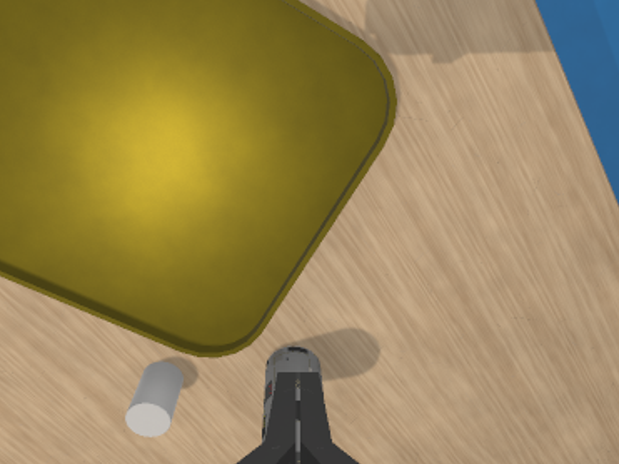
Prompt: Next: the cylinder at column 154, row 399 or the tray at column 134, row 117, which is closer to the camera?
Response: the tray

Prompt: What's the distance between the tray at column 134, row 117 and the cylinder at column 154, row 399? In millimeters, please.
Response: 242 mm

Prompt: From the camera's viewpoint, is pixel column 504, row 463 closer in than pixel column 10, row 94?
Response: no

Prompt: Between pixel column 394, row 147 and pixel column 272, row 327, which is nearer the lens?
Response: pixel column 394, row 147

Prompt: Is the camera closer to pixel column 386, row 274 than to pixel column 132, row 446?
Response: yes

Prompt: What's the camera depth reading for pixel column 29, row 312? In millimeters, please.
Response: 392 mm

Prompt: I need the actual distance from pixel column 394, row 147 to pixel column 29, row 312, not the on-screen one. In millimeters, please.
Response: 359 mm

